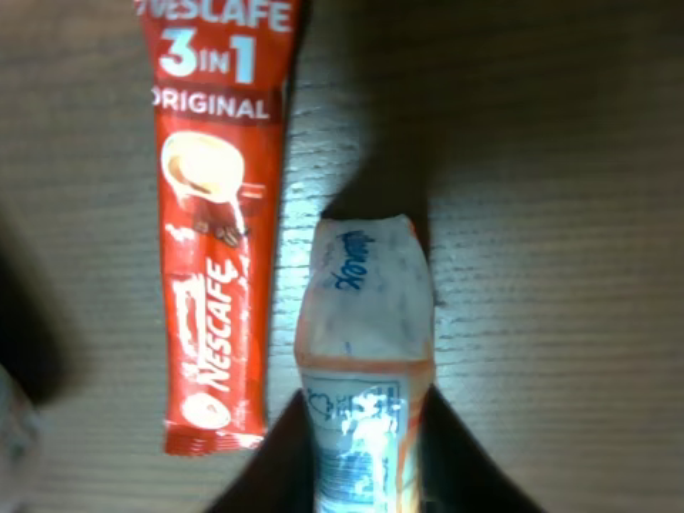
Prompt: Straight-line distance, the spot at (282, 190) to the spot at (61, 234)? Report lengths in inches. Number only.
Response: 2.6

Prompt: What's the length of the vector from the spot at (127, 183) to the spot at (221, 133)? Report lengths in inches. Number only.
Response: 1.5

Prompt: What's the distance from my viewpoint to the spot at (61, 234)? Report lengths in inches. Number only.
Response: 5.1

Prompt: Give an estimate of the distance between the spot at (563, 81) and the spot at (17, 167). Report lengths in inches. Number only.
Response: 5.3

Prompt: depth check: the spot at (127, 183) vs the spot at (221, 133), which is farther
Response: spot at (127, 183)

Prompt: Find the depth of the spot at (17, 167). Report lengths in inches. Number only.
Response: 4.7

